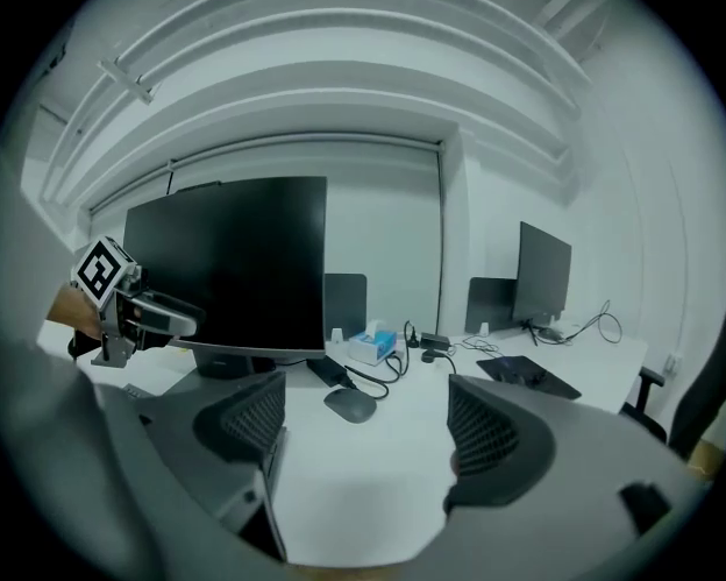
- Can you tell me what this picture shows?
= A wide-angle view over a gripper's dark textured fingers shows a white office desk with monitors, a mouse, cables and a tissue box, while a hand wearing or holding a device with a black-and-white marker reaches in from the left.
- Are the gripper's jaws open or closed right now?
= They are open.
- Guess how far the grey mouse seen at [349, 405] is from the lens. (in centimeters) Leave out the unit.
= 30.4
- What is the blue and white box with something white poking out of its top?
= A box of tissues.
